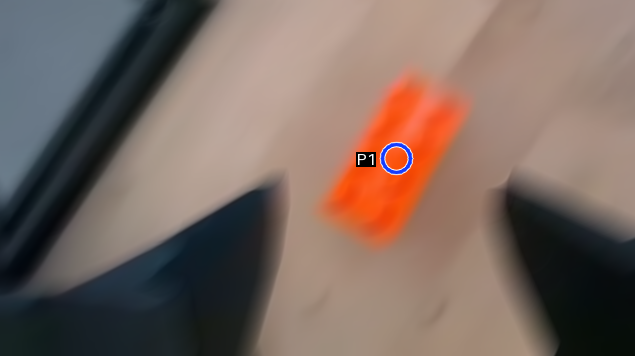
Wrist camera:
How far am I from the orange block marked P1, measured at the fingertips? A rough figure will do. Approx. 58 mm.
